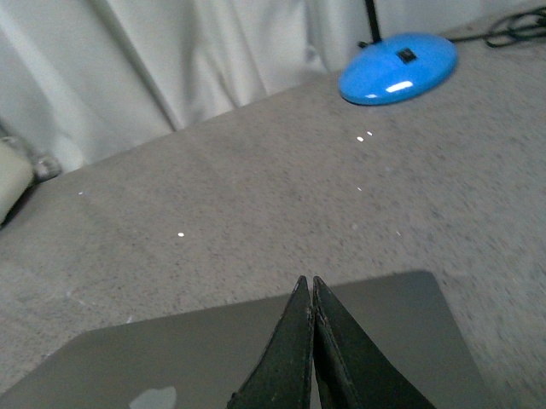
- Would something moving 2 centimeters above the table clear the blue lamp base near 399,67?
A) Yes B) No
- B
